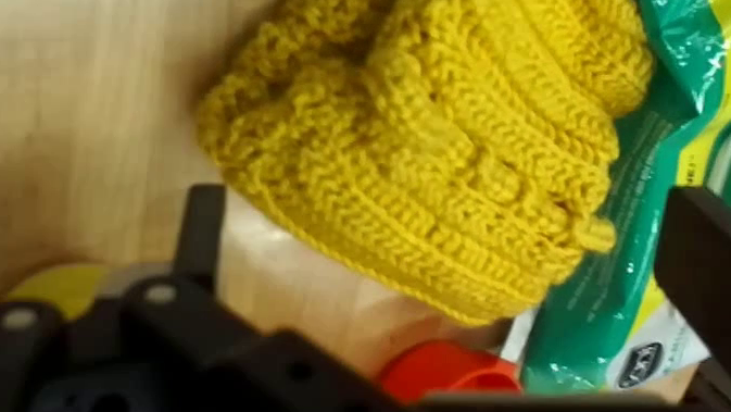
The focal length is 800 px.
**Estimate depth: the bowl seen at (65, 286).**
10.4 in

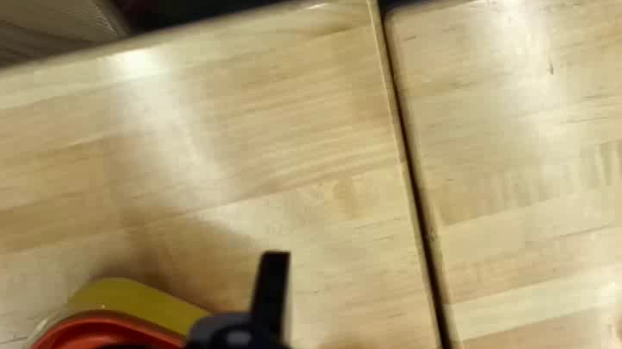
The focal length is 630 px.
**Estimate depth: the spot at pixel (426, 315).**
15.2 in

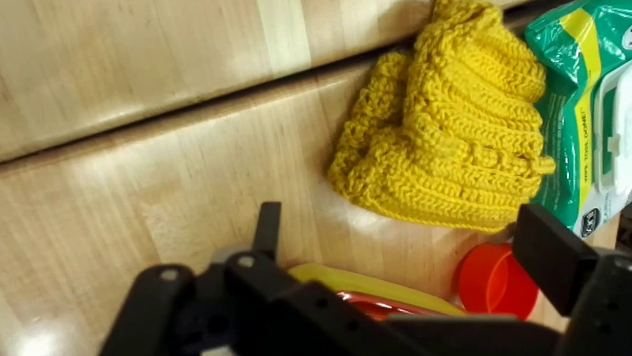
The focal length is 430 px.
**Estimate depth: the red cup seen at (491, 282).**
14.3 in

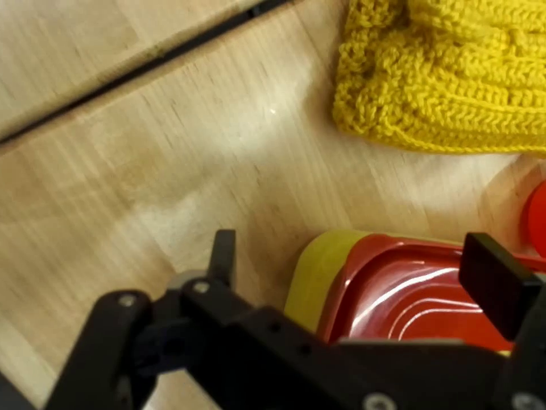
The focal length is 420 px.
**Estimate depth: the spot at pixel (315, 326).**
7.6 in

